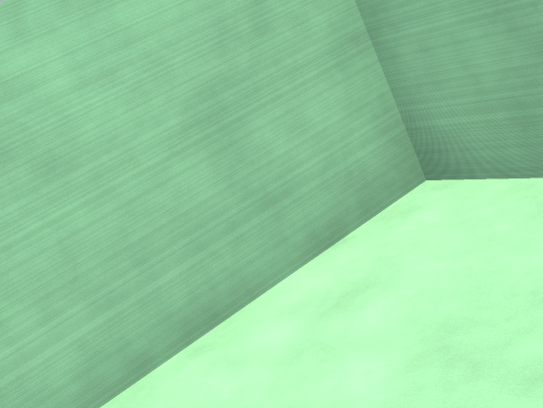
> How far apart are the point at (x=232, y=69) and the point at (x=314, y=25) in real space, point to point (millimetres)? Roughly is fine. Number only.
69
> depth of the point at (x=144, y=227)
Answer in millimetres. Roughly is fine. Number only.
448
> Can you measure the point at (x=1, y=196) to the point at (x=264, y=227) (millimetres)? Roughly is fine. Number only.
160
